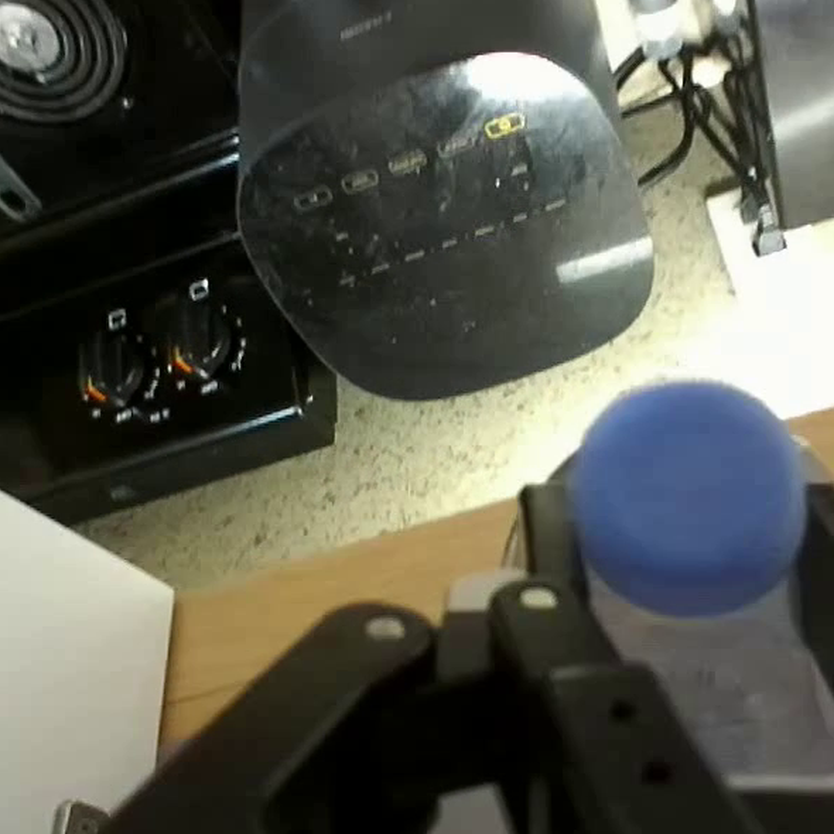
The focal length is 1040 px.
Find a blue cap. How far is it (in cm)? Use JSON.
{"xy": [686, 475], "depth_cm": 15.0}
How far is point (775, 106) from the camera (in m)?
0.650
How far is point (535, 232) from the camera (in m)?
0.683
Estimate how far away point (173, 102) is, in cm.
82.8
